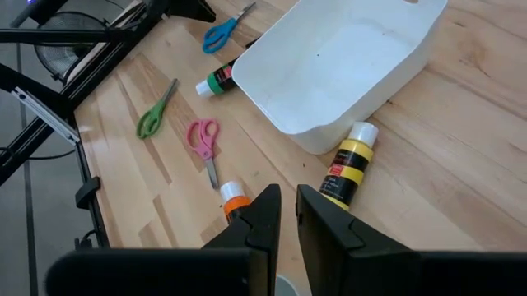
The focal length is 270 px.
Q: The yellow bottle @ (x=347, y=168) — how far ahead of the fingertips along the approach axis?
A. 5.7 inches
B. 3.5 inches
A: A. 5.7 inches
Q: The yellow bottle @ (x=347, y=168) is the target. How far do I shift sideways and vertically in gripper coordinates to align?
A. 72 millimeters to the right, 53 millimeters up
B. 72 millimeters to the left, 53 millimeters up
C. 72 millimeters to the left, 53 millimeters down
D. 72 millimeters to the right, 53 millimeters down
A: D. 72 millimeters to the right, 53 millimeters down
